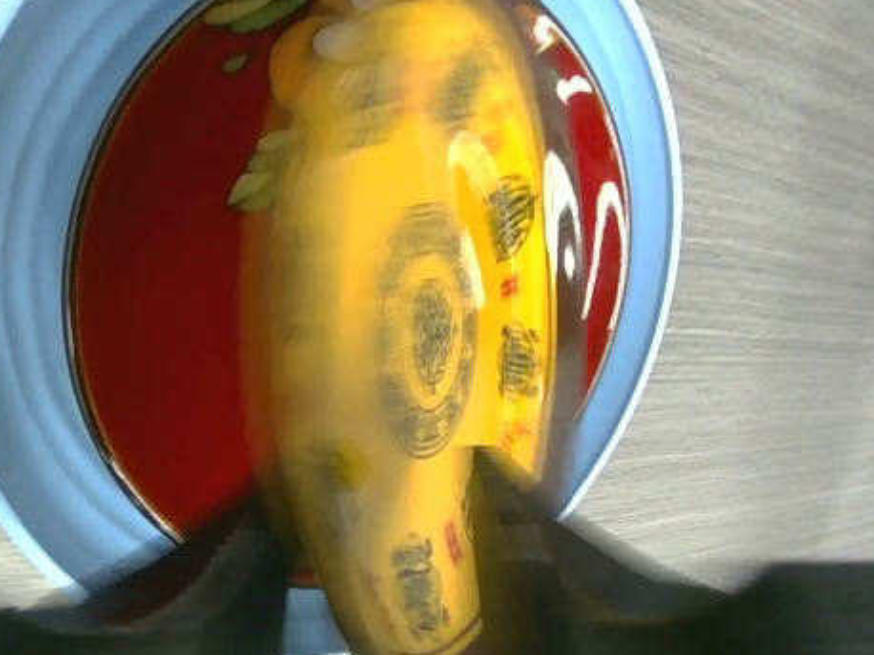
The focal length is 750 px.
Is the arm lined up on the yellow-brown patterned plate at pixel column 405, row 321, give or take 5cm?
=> Yes.
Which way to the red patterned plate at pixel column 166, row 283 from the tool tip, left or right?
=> Left.
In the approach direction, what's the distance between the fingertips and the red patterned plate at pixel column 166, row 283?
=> About 3cm.
